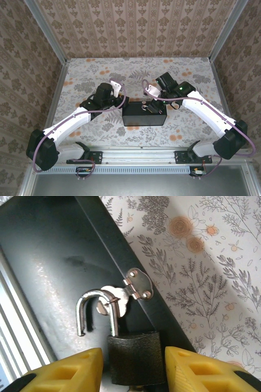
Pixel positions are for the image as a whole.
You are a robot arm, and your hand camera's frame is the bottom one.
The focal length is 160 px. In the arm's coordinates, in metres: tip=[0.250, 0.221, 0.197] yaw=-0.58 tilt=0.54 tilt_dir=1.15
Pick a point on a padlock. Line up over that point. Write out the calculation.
Padlock: pixel (134, 359)
Going straight down, the gripper lands at: (133, 354)
Gap right in the picture ≈ 0.001 m
Gap up in the picture ≈ -0.002 m
Picture right, in the arm's axes = (cos(yaw), sin(yaw)) = (cos(-0.58), sin(-0.58)) = (0.836, -0.548)
Picture up, in the arm's axes = (-sin(yaw), cos(yaw)) = (0.548, 0.836)
Move = gap right * picture right + gap up * picture up = 0.001 * (0.836, -0.548) + (-0.002) * (0.548, 0.836) = (0.000, -0.002) m
Goal = tip + move = (0.250, 0.221) + (0.000, -0.002) = (0.250, 0.219) m
Distance to move = sqrt(0.000^2 + (-0.002)^2) = 0.002 m
Already lined up (within 0.02 m)? 0.002 < 0.02, so yes
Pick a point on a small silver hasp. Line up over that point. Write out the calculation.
Small silver hasp: pixel (138, 286)
Going straight down, the gripper lands at: (133, 354)
Gap right in the picture ≈ 0.004 m
Gap up in the picture ≈ 0.041 m
Picture right, in the arm's axes = (cos(yaw), sin(yaw)) = (cos(-0.58), sin(-0.58)) = (0.836, -0.548)
Picture up, in the arm's axes = (-sin(yaw), cos(yaw)) = (0.548, 0.836)
Move = gap right * picture right + gap up * picture up = 0.004 * (0.836, -0.548) + 0.041 * (0.548, 0.836) = (0.026, 0.032) m
Goal = tip + move = (0.250, 0.221) + (0.026, 0.032) = (0.276, 0.253) m
Distance to move = sqrt(0.026^2 + 0.032^2) = 0.041 m
Already lined up (within 0.02 m)? 0.041 >= 0.02, so no
